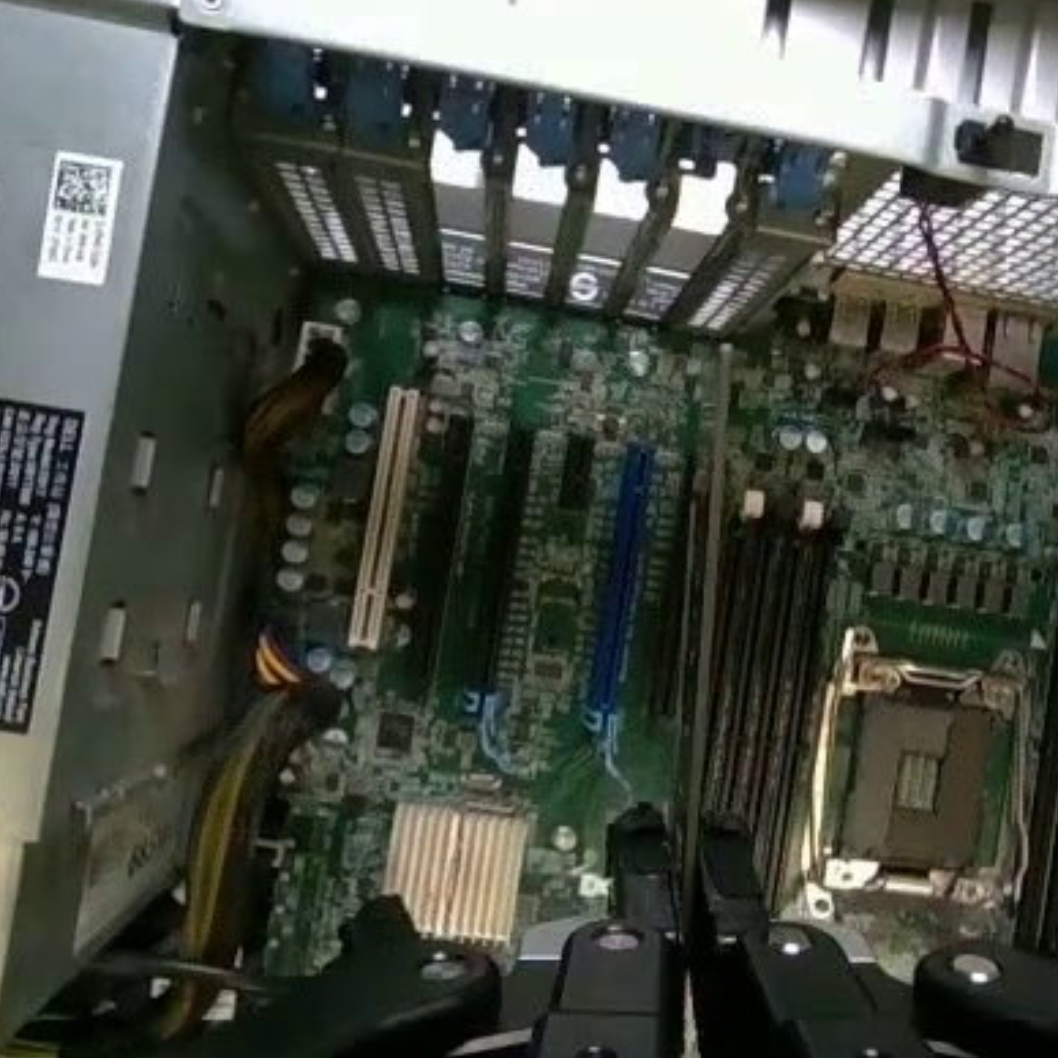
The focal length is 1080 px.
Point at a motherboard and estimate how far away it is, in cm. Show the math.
Pixel: (519, 486)
Edge pixels: (266, 626), (1051, 642)
Size in pixels = sqrt((1051 - 266)^2 + (642 - 626)^2) = 785 px
Actual size ≈ 27.3 cm
Distance from the camera = focal length * actual size / size in pixels = 1080 * 27.3 / 785 = 37.6 cm
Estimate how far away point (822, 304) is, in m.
0.37
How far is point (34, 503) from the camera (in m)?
0.21
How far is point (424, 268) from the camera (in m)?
0.35
